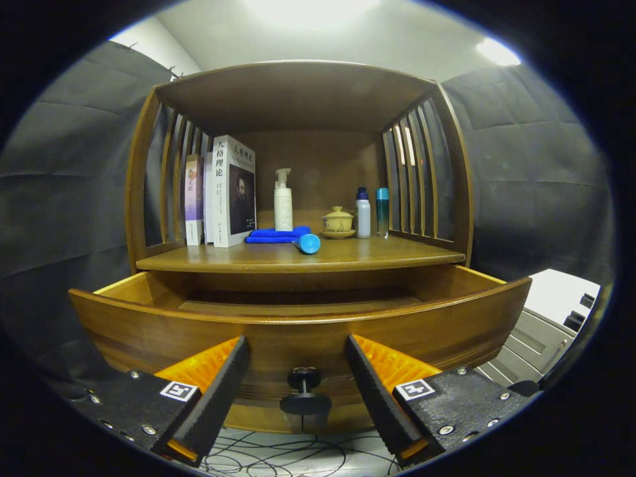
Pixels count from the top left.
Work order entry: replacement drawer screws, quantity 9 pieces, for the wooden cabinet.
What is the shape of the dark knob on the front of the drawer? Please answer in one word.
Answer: Round
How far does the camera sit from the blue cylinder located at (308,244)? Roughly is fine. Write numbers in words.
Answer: Three hundred thirty-three millimetres.
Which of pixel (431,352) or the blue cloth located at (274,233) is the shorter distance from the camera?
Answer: Pixel (431,352).
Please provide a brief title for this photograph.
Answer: Wooden Cabinet with Open Drawer
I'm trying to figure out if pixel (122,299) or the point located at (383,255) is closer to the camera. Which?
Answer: Pixel (122,299).
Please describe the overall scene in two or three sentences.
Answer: A wooden cabinet with slatted sides stands before dark hanging fabric, and its drawer is pulled open. Books, a white pump bottle, a blue folded item, a lidded cup and several other containers rest on the shelf above. Two black and orange gripper fingers extend into the foreground.
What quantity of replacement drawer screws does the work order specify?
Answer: 9 pieces
